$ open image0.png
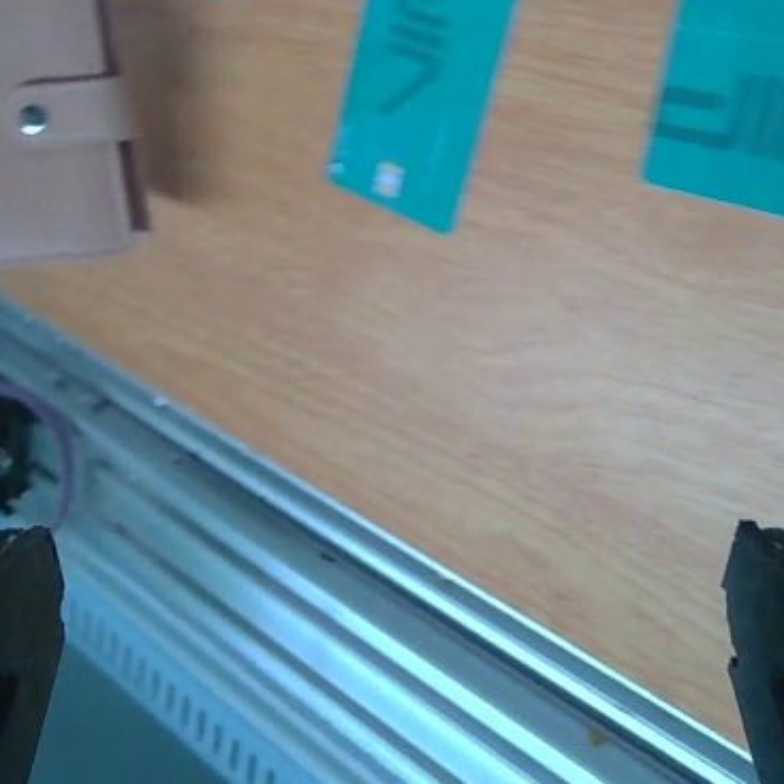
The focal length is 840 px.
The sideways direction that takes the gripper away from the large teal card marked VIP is left.
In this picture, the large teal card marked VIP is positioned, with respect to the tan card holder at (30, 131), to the right.
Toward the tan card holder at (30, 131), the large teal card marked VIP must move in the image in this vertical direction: down.
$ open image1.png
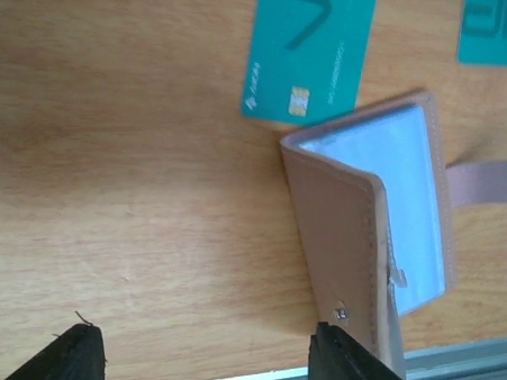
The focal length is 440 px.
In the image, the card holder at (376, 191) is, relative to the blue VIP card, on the left.
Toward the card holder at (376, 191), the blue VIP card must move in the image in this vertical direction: down.
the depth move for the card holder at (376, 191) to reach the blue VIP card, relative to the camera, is farther
